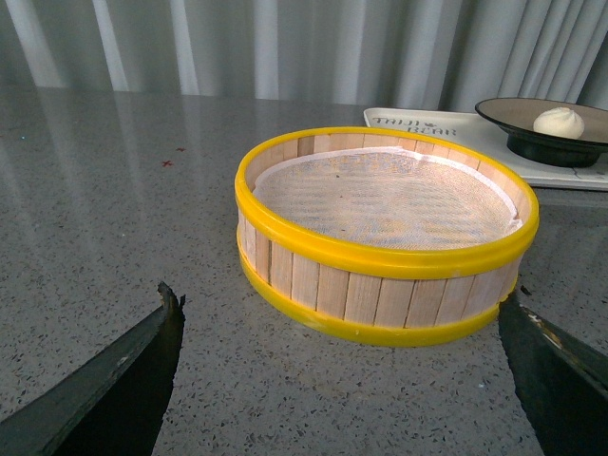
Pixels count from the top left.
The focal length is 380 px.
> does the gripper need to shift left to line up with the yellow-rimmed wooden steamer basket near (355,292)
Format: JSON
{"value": false}
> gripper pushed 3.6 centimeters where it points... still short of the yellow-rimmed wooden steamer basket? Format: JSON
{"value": true}
